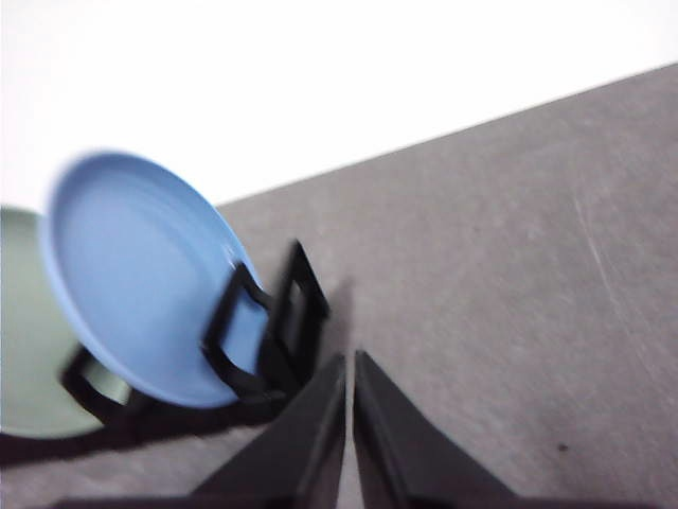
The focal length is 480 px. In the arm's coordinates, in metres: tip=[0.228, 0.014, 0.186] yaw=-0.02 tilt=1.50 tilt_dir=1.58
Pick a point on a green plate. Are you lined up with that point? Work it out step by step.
Green plate: pixel (38, 344)
Going straight down, the gripper lands: below the image
Gap right in the image ≈ -0.290 m
Gap up in the image ≈ 0.218 m
Image right, in the arm's axes = (cos(yaw), sin(yaw)) = (cos(-0.02), sin(-0.02)) = (1.000, -0.020)
Image up, in the arm's axes = (-sin(yaw), cos(yaw)) = (0.020, 1.000)
Move = gap right × image right + gap up × image up = -0.290 × (1.000, -0.020) + 0.218 × (0.020, 1.000) = (-0.286, 0.224) m
New position = tip + move = (0.228, 0.014) + (-0.286, 0.224) = (-0.058, 0.238) m
Distance to move = √((-0.286)² + 0.224²) = 0.363 m
Lined up (within 0.02 m)? 0.363 ≥ 0.02, so no
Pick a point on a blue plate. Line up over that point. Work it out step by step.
Blue plate: pixel (142, 257)
Going straight down, the gripper lands: below the image
Gap right in the image ≈ -0.173 m
Gap up in the image ≈ 0.224 m
Image right, in the arm's axes = (cos(yaw), sin(yaw)) = (cos(-0.02), sin(-0.02)) = (1.000, -0.020)
Image up, in the arm's axes = (-sin(yaw), cos(yaw)) = (0.020, 1.000)
Move = gap right × image right + gap up × image up = -0.173 × (1.000, -0.020) + 0.224 × (0.020, 1.000) = (-0.169, 0.227) m
New position = tip + move = (0.228, 0.014) + (-0.169, 0.227) = (0.059, 0.241) m
Distance to move = √((-0.169)² + 0.227²) = 0.283 m
Lined up to begin with (within 0.02 m)? 0.283 ≥ 0.02, so no
